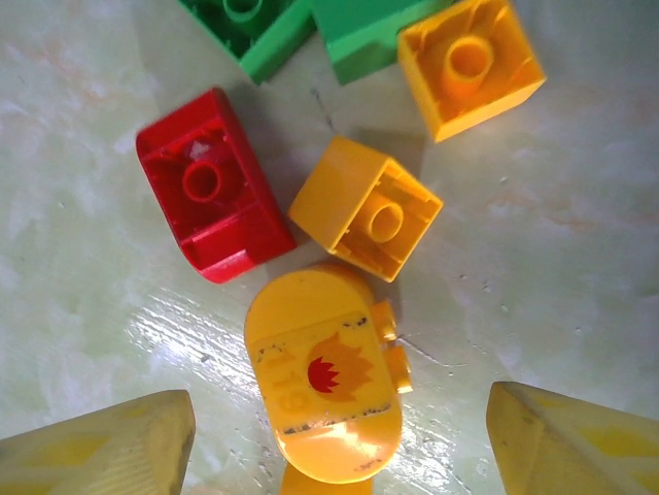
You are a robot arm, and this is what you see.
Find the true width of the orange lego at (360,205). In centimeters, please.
4.1 centimeters.
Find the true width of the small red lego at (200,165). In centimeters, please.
3.5 centimeters.
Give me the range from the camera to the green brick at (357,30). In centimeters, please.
11.1 centimeters.
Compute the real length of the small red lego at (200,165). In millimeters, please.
58 millimeters.
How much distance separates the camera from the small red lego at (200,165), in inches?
5.1 inches.
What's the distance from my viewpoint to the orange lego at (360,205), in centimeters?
11.3 centimeters.
